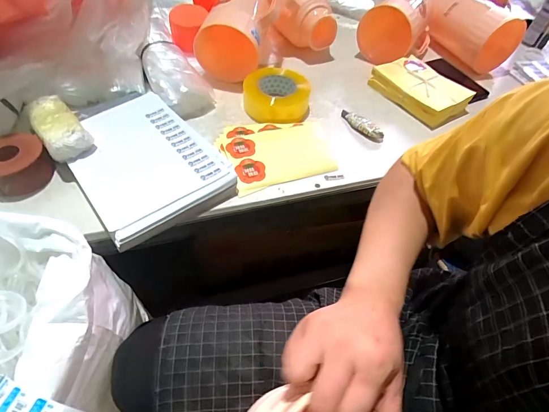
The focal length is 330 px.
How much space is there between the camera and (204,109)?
698mm

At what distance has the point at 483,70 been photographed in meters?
0.850

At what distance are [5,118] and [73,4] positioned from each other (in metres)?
0.249

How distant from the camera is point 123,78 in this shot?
26.22 inches

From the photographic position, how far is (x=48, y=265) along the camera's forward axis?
39.6 cm

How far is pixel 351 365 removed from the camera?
0.256 metres

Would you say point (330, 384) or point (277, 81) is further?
point (277, 81)

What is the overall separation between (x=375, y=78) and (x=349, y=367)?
2.203 feet

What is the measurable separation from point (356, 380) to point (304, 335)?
0.052 metres

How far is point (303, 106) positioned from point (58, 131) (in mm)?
445

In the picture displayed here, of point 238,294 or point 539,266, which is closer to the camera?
point 539,266

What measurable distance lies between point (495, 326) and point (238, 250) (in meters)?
0.624

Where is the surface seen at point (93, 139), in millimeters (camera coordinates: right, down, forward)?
(-306, -112, 560)

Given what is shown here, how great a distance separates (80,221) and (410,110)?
2.210 feet

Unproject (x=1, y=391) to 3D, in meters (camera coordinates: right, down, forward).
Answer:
(-0.253, 0.173, 0.309)

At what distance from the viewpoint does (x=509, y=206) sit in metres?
0.267

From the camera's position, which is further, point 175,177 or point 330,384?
point 175,177

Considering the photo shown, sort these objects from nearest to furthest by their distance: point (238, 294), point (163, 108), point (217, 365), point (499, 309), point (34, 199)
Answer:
1. point (499, 309)
2. point (217, 365)
3. point (34, 199)
4. point (163, 108)
5. point (238, 294)

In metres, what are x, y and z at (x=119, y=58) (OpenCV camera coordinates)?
(-0.300, -0.286, 0.644)

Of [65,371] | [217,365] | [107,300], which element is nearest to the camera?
[65,371]

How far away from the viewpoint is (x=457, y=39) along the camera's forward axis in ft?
2.734

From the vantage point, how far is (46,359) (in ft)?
1.069

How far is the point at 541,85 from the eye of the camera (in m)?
0.255
